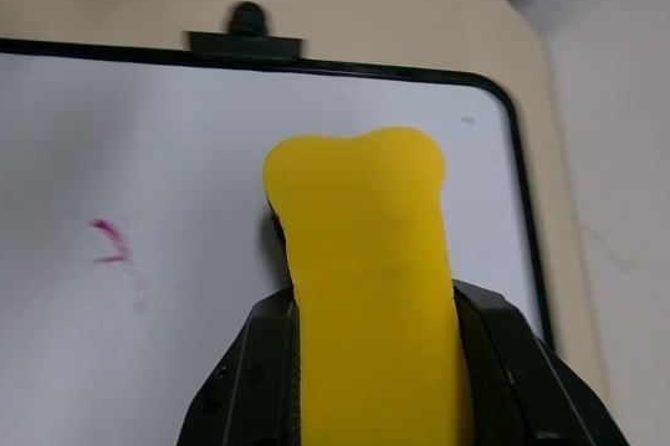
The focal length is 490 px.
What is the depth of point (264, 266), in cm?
10.9
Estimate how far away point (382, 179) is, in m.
0.098
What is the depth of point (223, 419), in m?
0.064
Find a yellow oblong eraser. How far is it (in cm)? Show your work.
Pixel: (354, 200)
Endpoints: (298, 311), (453, 289)
Apparent size = √((453 - 298)² + (311 - 289)²) = 157 px
True size ≈ 2.9 cm
Depth = focal length · true size / apparent size = 490 · 2.9 / 157 = 9.1 cm
